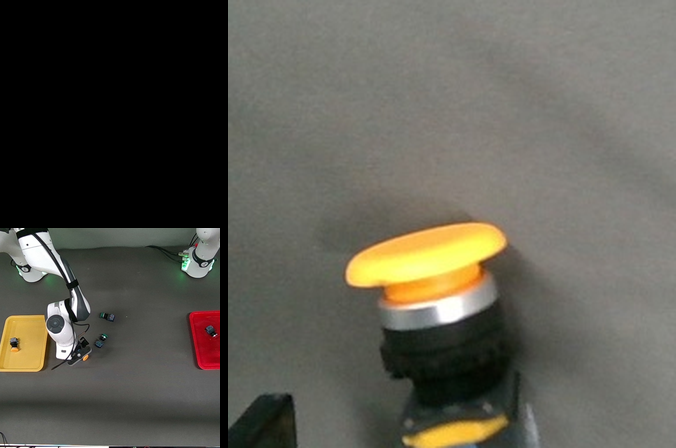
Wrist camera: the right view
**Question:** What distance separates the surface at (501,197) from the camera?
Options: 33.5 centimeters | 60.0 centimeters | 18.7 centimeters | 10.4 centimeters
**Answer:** 18.7 centimeters

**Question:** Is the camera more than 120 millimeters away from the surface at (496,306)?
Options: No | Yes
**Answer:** Yes

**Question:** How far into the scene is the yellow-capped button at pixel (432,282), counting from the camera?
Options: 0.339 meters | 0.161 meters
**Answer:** 0.161 meters

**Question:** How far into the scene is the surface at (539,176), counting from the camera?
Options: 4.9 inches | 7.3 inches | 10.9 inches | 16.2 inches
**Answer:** 7.3 inches

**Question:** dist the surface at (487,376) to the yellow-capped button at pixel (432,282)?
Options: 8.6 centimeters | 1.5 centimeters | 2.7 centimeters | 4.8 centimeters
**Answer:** 2.7 centimeters

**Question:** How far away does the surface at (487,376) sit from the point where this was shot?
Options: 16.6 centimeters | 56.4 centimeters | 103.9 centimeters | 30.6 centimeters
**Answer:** 16.6 centimeters

